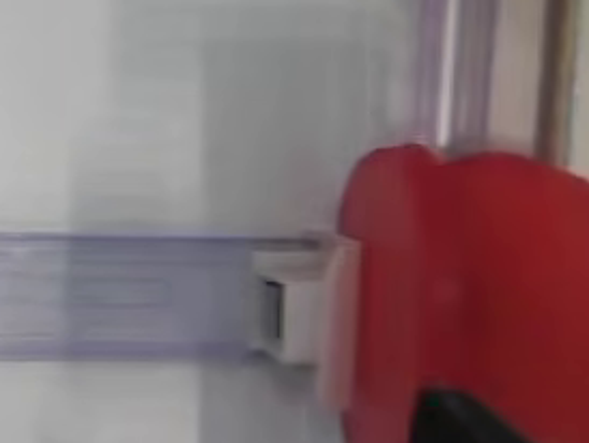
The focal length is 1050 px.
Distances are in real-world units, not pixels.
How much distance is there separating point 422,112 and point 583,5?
0.170 feet

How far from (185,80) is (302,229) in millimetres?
52

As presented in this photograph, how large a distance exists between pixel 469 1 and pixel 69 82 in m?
0.110

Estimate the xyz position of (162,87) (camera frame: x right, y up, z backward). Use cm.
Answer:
(-3.5, 3.6, -28.0)

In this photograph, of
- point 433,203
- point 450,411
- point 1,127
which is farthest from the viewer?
point 1,127

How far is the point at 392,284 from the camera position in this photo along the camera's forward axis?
23.2 cm

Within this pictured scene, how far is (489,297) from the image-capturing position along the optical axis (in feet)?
0.780

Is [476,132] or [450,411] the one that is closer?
[450,411]

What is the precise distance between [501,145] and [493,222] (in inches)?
2.28

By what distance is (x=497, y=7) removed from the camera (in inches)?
11.44

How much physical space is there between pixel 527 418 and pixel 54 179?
0.432ft

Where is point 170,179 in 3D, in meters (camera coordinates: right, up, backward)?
(-0.033, 0.011, -0.283)

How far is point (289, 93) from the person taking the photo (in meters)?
0.287

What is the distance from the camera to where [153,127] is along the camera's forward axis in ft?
0.922

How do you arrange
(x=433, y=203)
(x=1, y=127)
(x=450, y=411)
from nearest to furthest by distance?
(x=450, y=411)
(x=433, y=203)
(x=1, y=127)

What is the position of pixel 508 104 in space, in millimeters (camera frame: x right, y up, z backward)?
(57, 32, -295)

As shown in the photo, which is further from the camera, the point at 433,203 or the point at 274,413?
the point at 274,413

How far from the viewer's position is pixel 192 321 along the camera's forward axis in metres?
0.288

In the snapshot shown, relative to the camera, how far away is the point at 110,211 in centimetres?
28.1

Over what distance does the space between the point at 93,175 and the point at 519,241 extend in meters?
0.111

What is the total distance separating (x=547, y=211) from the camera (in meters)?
0.243

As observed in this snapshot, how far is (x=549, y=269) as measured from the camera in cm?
23.7

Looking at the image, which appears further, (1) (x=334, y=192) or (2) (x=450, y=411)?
(1) (x=334, y=192)
